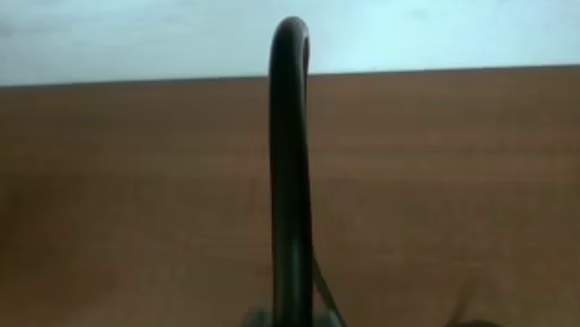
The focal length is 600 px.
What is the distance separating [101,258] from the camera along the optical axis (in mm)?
743

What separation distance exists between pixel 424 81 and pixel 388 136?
8.7 centimetres

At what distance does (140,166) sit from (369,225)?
0.33m

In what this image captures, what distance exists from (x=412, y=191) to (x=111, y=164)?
1.342 ft

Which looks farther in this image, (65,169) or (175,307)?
(65,169)

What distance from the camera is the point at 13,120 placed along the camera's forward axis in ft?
3.01

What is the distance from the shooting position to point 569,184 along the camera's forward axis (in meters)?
0.61

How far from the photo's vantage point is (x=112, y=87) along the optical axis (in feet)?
2.91

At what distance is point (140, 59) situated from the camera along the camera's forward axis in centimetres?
82.4

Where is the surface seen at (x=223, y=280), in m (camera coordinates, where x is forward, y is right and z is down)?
(0.677, -0.074, 0.129)

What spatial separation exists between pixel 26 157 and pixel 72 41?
7.34 inches

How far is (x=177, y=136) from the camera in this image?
2.625ft

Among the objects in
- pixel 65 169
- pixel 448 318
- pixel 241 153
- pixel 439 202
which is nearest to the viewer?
pixel 448 318

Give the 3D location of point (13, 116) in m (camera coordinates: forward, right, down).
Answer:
(0.923, -0.426, -0.073)

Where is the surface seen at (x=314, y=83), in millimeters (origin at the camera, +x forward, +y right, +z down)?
(771, 33, -104)

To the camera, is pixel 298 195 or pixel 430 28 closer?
pixel 298 195

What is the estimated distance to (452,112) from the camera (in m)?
0.69

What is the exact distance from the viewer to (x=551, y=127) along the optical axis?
0.64m

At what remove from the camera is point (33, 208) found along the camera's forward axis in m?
0.82

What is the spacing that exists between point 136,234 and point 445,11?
17.71 inches

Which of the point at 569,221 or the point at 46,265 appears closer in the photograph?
the point at 569,221

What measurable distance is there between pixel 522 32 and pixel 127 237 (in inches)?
20.54

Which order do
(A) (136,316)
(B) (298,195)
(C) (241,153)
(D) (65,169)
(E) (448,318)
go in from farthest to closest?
1. (D) (65,169)
2. (C) (241,153)
3. (A) (136,316)
4. (E) (448,318)
5. (B) (298,195)
